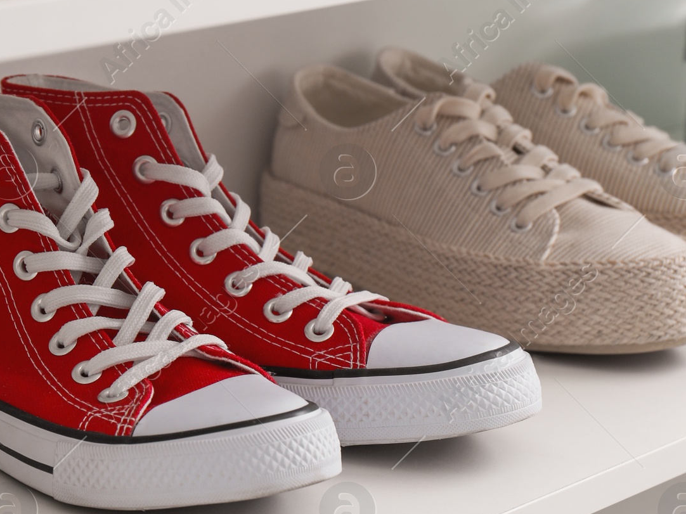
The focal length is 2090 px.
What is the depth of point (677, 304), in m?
1.005
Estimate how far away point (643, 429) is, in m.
0.955
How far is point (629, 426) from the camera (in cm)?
95.8
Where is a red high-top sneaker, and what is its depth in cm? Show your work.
Pixel: (277, 285)
Edges: (4, 80), (492, 426)
Size in pixels = √((492 - 4)² + (426 - 80)²) = 598 px
True size ≈ 26.1 cm
Depth = focal length · true size / size in pixels = 2090 · 26.1 / 598 = 91.2 cm
